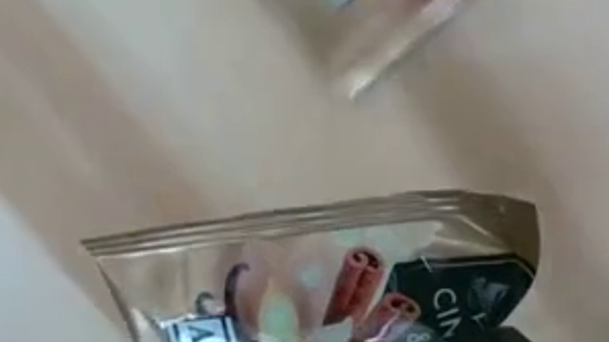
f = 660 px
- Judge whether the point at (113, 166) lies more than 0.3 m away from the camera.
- no
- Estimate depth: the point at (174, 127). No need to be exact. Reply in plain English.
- Approximately 0.16 m.
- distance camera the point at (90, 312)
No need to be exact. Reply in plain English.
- Estimated at 0.17 m.
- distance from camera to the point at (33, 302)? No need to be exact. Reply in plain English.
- Close to 0.17 m.
